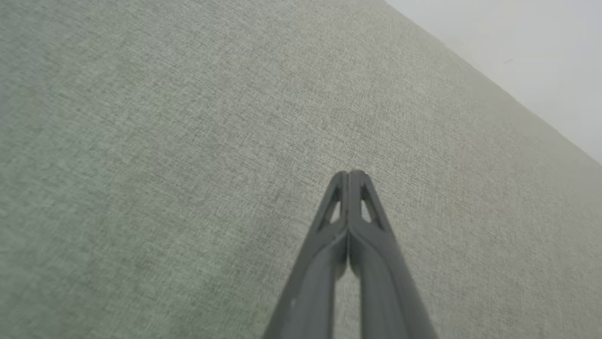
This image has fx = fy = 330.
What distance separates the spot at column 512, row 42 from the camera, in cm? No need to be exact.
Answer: Roughly 52 centimeters
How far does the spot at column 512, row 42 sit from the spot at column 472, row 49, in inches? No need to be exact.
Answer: Roughly 3 inches
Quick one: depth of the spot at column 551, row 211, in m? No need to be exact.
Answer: Roughly 0.25 meters
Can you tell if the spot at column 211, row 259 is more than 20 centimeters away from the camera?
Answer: No
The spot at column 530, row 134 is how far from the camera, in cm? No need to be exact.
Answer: Roughly 32 centimeters
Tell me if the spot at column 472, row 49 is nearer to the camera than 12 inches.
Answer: No
